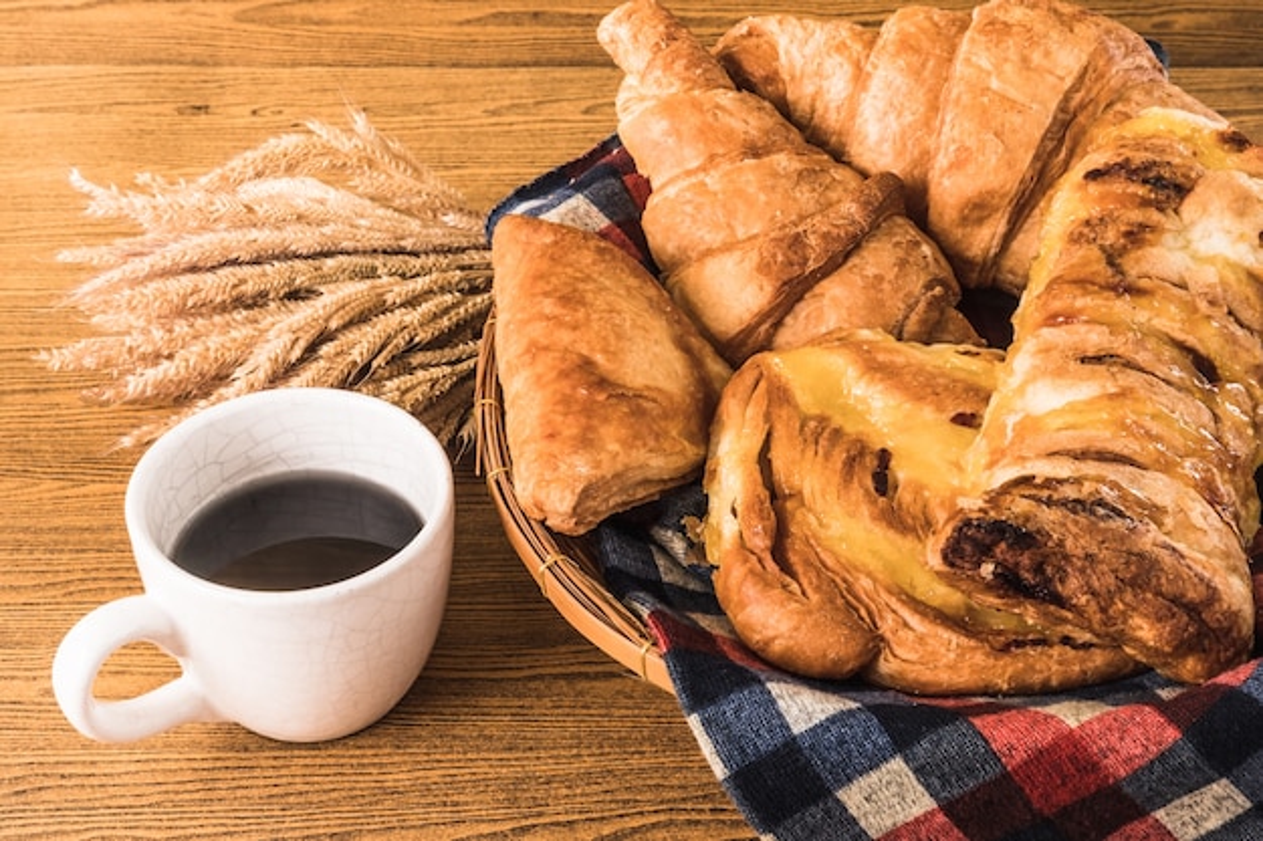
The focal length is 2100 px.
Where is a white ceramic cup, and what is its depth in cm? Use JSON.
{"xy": [271, 632], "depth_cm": 47.3}
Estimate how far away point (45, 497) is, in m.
0.595
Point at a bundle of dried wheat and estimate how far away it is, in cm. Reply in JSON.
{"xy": [289, 283], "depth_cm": 61.6}
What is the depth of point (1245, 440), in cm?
51.6
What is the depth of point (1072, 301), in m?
0.532
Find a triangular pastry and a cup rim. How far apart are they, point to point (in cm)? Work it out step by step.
Triangular pastry: pixel (594, 374), depth ≈ 54.5 cm
Cup rim: pixel (289, 398), depth ≈ 51.9 cm
Gap in the image plane ≈ 7.5 cm
Depth gap = 54.5 − 51.9 = 2.6 cm
Distance = √(gap in the image plane² + depth gap²) = √(7.5² + 2.6²) = 7.9 cm
